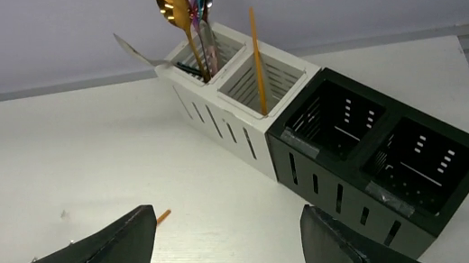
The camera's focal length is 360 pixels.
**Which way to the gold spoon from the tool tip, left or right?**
left

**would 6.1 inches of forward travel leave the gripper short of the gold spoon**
Yep

